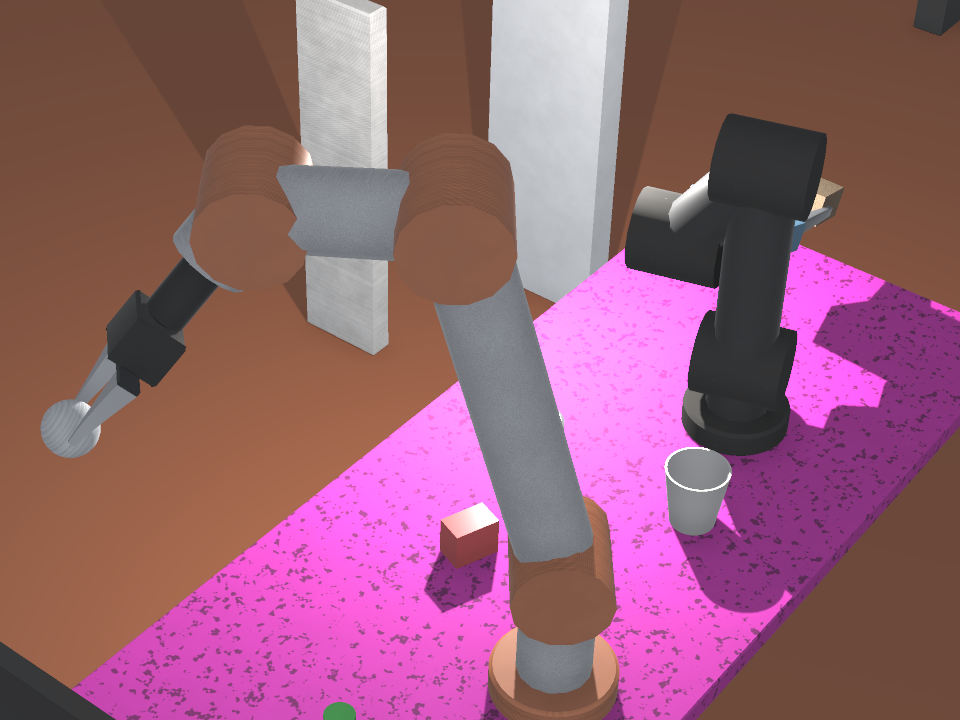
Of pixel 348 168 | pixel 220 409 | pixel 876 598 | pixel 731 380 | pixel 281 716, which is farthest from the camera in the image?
pixel 220 409

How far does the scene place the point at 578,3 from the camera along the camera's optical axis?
3342 mm

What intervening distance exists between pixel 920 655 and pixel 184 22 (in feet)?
7.834

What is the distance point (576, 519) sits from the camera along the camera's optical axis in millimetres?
1951

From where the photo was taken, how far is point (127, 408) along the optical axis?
3.474 meters

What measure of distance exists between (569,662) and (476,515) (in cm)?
27.6

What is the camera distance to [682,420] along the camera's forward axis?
2.482 meters

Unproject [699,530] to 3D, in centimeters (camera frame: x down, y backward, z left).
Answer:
(20.1, -232.4, -25.9)

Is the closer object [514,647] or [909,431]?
[514,647]

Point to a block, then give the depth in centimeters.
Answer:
(469,535), 225.5 centimeters

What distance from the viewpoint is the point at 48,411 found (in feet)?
6.199

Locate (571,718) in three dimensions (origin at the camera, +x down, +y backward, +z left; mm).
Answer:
(377, -2067, -96)

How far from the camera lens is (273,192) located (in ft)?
5.796

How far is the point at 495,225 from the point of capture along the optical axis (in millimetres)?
1689

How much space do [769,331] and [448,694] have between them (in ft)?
1.959

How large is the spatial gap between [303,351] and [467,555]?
1397 mm

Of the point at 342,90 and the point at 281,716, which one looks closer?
the point at 281,716

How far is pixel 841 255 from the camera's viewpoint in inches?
153.42
